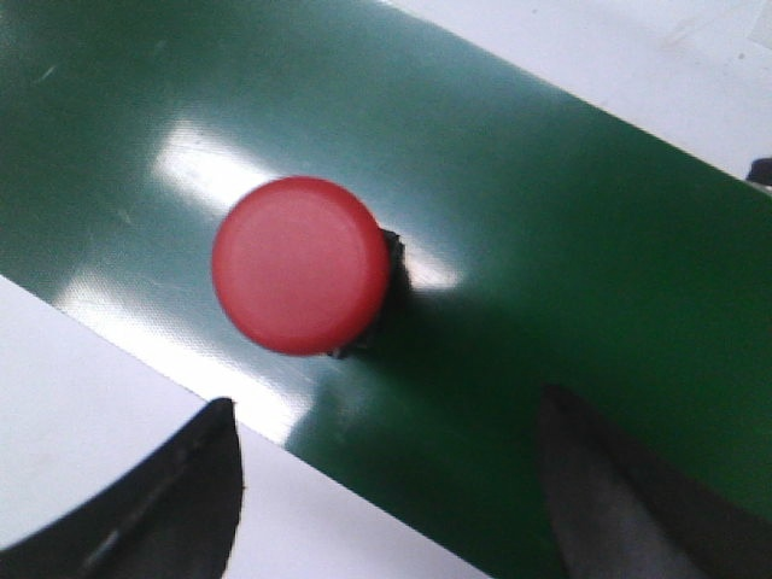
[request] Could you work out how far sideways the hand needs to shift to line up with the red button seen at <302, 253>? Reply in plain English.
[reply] The side offset from the fingertips to the red button seen at <302, 253> works out to 1.7cm to the left.
